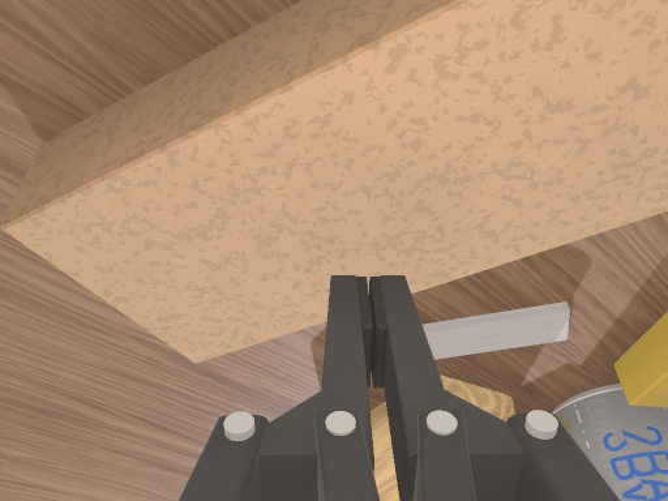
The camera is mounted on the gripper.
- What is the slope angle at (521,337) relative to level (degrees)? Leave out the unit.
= 0
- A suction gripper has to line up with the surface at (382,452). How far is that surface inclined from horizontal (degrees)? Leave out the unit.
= 90
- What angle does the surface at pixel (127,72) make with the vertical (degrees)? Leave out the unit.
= 90
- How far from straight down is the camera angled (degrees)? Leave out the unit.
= 49
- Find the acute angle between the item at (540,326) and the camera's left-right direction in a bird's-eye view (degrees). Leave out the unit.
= 14
